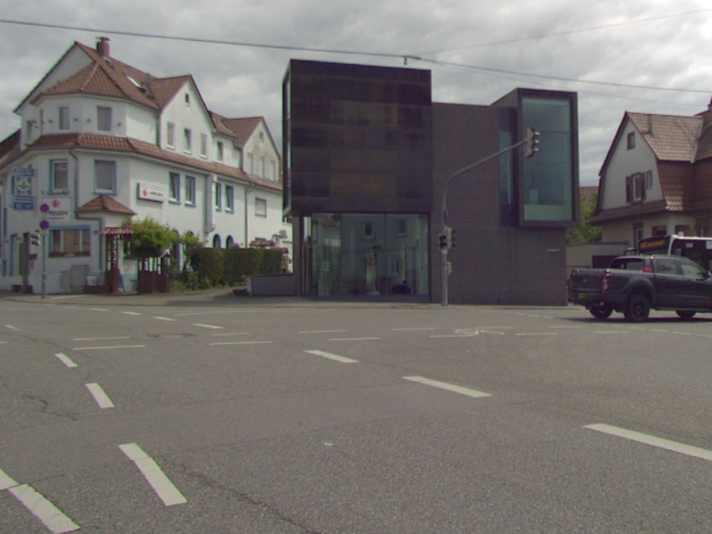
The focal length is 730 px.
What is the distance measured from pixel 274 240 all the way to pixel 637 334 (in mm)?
42120

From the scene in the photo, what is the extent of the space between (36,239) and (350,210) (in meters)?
18.6

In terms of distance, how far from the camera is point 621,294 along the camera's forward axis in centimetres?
1902

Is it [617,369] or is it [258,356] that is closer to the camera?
[617,369]

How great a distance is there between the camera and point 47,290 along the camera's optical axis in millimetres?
39549

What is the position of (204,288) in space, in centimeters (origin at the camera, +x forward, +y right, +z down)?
(4054, -801, 112)

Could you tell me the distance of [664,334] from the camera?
663 inches

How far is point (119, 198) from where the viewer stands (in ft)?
132

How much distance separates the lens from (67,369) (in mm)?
10099

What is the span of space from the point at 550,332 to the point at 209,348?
820 cm

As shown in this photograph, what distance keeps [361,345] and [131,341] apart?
415cm

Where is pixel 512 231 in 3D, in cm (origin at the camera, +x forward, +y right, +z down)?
(3253, 715, -159)

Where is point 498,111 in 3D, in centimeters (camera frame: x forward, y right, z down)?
(3269, 655, -693)

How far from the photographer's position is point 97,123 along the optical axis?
4044 cm

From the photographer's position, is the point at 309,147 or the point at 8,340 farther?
the point at 309,147

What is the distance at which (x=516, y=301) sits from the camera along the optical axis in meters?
32.6

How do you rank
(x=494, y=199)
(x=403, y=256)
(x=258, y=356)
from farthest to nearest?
(x=403, y=256)
(x=494, y=199)
(x=258, y=356)

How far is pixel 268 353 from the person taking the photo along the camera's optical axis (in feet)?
39.1

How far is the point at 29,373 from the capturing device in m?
9.79

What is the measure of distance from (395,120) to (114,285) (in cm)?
1713

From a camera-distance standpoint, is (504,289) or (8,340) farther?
(504,289)

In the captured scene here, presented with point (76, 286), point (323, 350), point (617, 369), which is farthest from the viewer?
point (76, 286)

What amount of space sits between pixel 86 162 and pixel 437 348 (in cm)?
3151
